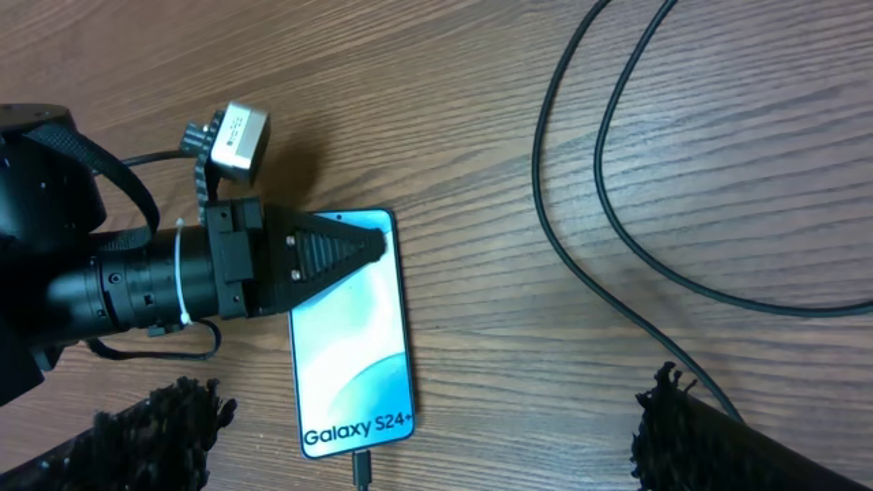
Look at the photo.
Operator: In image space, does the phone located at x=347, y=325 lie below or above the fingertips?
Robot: above
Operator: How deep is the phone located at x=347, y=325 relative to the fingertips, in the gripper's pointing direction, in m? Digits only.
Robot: 0.183
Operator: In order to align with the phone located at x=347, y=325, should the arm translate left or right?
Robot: left
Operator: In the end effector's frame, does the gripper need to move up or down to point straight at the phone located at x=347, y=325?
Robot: down
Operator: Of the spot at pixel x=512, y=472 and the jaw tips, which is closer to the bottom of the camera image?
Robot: the spot at pixel x=512, y=472
